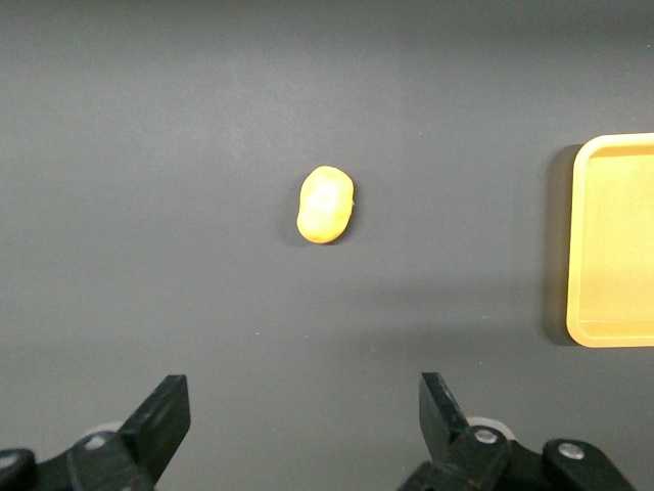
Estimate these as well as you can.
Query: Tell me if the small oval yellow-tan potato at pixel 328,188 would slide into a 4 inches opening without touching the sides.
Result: Yes.
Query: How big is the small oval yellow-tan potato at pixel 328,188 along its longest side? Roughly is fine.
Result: 4 inches.
